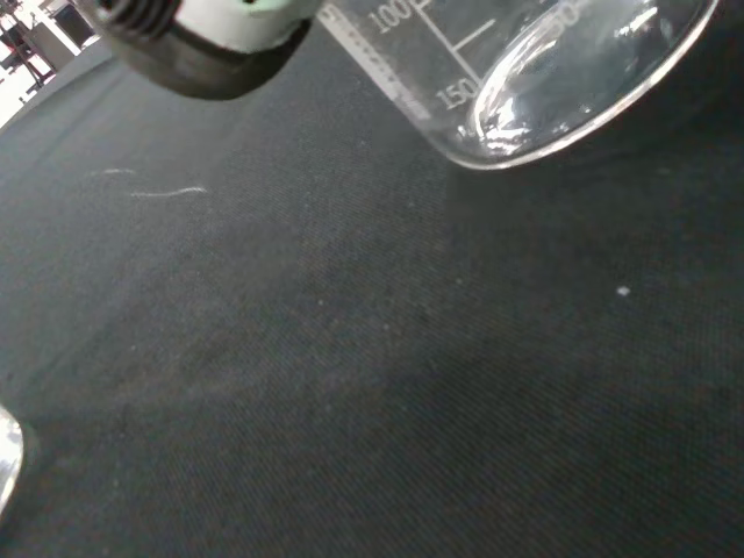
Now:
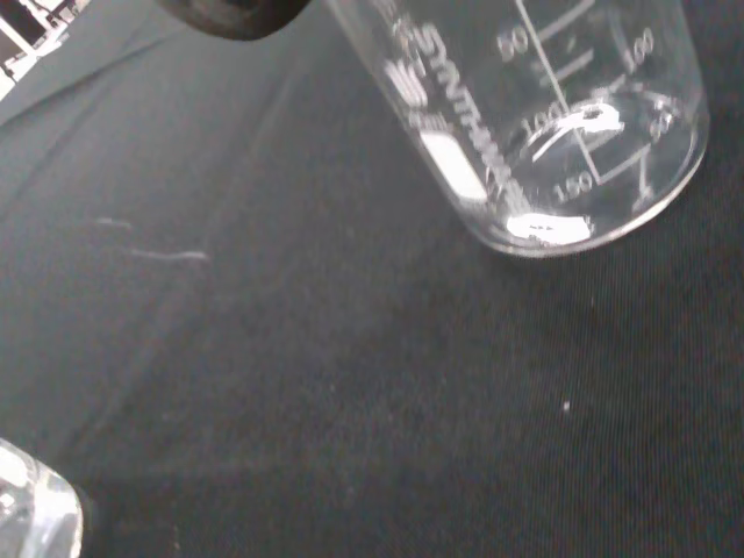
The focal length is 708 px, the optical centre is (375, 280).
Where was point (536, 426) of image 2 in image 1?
[575, 316]
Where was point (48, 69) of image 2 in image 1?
[91, 59]
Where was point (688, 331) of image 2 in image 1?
out of view
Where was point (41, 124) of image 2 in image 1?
[73, 103]
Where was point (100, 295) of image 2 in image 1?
[92, 239]
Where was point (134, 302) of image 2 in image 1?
[123, 241]
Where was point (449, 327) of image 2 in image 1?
[468, 222]
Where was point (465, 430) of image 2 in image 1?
[479, 330]
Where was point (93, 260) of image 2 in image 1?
[93, 209]
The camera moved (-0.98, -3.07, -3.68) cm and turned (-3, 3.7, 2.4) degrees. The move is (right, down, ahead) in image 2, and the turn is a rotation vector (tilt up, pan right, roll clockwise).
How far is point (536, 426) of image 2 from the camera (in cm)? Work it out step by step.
Match in image 1: (575, 316)
Lens distortion: small
Without the rotation = (575, 316) rotated by (3, -3.7, -2.4) degrees = (527, 271)
Disparity in y = 271 − 426 = -155 px
Pixels from centre = 271 − 280 = -9 px
Depth = (focal length × move down − pixels from centre × move ahead) ÷ disparity = (708 × (-3.07) − (-9) × (-3.68)) ÷ (-155) = (-2173.56 − 33.12) ÷ (-155) = -2206.68 ÷ (-155) = 14.2 cm
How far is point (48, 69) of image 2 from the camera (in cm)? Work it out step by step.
Match in image 1: (91, 59)
Lens distortion: small
Without the rotation = (91, 59) rotated by (3, -3.7, -2.4) degrees = (20, 24)
Disparity in y = 24 − 69 = -45 px
Pixels from centre = 24 − 280 = -256 px
Depth = (focal length × move down − pixels from centre × move ahead) ÷ disparity = (708 × (-3.07) − (-256) × (-3.68)) ÷ (-45) = (-2173.56 − 942.08) ÷ (-45) = -3115.64 ÷ (-45) = 69.2 cm
